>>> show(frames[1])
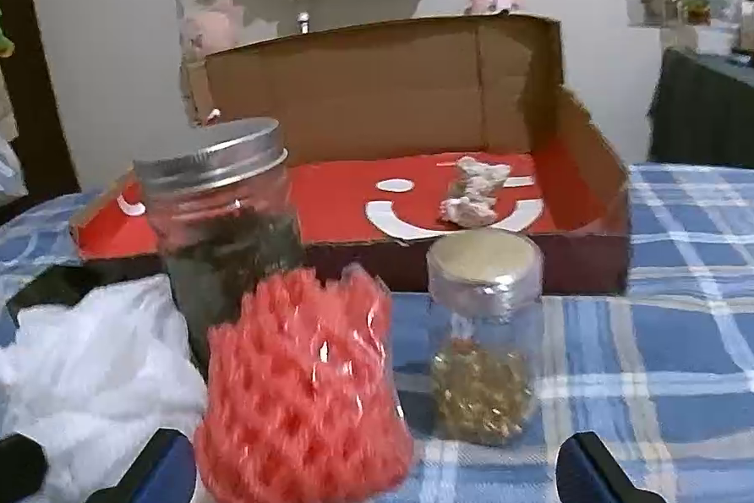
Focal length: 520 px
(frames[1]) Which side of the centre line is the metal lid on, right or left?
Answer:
Left.
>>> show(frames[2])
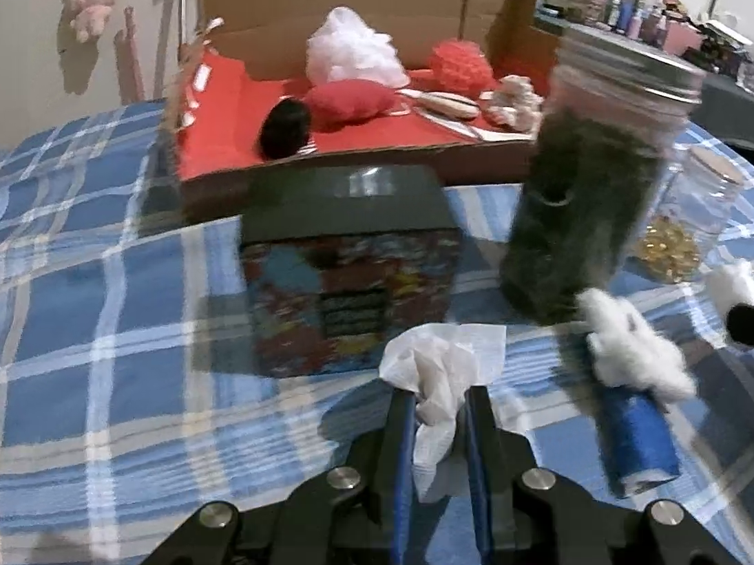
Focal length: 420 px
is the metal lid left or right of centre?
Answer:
Right.
